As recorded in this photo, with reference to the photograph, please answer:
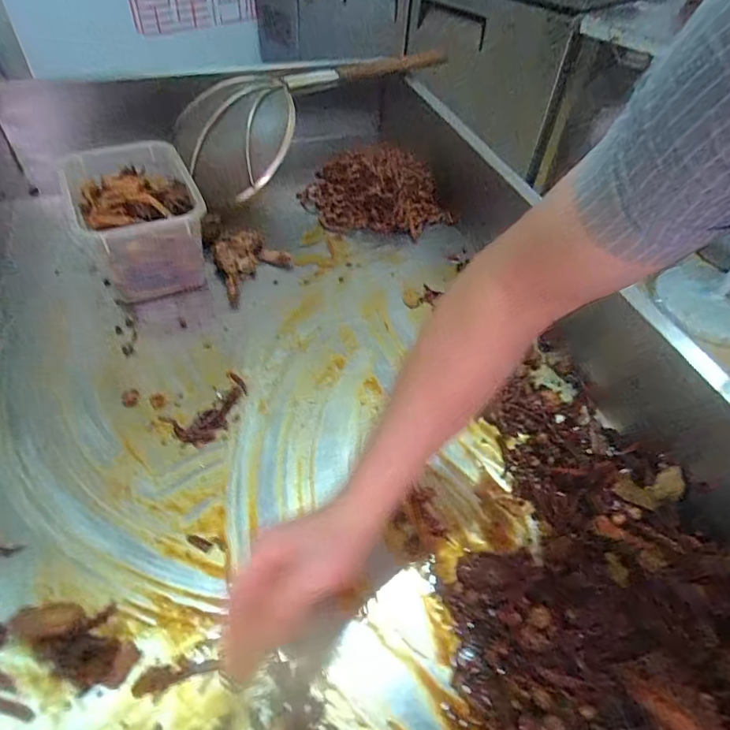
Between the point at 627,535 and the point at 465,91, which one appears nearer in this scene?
the point at 627,535

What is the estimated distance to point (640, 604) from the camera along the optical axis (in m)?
0.416

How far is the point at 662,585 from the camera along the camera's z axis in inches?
16.59

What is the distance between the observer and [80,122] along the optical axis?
78.4 cm

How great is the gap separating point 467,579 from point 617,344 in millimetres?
361

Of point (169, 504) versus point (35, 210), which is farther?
point (35, 210)

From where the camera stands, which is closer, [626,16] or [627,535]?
[627,535]

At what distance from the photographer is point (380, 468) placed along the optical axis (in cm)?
37.3

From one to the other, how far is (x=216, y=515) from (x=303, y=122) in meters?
0.658

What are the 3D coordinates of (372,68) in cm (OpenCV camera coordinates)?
(1.3, -50.7, 83.6)

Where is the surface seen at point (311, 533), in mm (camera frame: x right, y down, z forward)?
(-38, 120, 350)

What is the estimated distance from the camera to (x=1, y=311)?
1.983ft

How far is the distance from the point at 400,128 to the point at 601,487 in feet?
2.543

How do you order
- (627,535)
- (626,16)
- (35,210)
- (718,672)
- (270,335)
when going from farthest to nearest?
(626,16), (35,210), (270,335), (627,535), (718,672)

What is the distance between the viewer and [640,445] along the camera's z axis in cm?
54.3

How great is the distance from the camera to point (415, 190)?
78.7 cm

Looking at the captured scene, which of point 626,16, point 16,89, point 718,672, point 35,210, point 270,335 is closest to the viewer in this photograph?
point 718,672

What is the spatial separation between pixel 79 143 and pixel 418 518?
820mm

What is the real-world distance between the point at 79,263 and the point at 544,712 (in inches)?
29.47

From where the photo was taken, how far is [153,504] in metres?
0.498

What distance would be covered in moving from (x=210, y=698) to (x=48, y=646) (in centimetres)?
14.0

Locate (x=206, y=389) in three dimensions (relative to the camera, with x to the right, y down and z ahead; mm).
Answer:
(-189, 30, 583)

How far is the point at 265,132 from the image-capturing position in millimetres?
743
